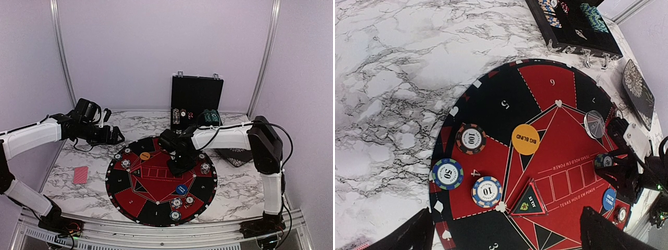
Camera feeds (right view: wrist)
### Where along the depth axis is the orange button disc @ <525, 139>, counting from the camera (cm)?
27.1 cm

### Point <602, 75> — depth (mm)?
408 mm

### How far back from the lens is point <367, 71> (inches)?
8.2 in

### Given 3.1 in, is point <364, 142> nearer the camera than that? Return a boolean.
false

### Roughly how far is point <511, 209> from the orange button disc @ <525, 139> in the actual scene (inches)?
4.3 in

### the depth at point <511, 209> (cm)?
24.0 cm

